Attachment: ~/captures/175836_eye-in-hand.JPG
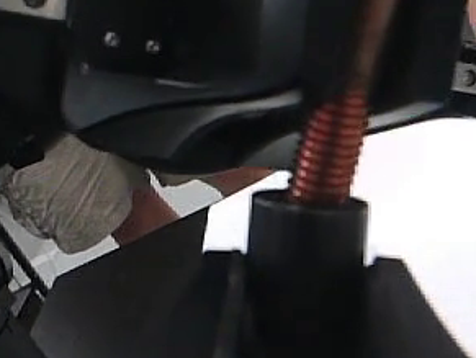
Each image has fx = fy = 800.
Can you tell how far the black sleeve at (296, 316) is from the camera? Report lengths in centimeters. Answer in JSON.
{"answer_cm": 11.1}
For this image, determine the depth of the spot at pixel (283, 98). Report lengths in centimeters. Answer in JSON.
{"answer_cm": 11.3}
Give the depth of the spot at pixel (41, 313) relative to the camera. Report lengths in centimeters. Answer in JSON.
{"answer_cm": 73.2}
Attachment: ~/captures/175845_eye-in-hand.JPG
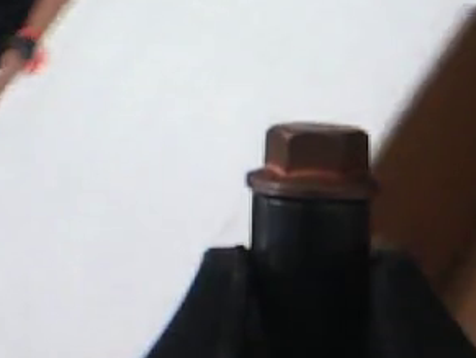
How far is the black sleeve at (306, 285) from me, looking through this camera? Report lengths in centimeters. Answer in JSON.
{"answer_cm": 10.7}
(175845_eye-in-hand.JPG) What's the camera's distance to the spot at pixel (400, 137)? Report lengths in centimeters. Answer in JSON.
{"answer_cm": 24.9}
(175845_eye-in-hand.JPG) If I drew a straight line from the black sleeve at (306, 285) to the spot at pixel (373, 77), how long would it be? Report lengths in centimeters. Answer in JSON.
{"answer_cm": 25.2}
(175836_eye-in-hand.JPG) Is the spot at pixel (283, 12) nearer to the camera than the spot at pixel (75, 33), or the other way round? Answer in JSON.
{"answer": "spot at pixel (283, 12)"}
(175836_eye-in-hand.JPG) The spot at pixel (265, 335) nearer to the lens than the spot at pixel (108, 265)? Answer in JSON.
{"answer": true}
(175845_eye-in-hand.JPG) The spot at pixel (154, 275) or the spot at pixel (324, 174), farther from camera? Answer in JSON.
{"answer": "spot at pixel (154, 275)"}
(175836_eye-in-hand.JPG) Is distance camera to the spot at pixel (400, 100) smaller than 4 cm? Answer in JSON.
{"answer": false}
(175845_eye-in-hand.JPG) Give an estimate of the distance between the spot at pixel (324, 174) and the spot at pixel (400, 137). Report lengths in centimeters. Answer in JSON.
{"answer_cm": 14.8}
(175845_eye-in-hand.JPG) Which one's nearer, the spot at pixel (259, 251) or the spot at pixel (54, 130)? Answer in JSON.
{"answer": "spot at pixel (259, 251)"}
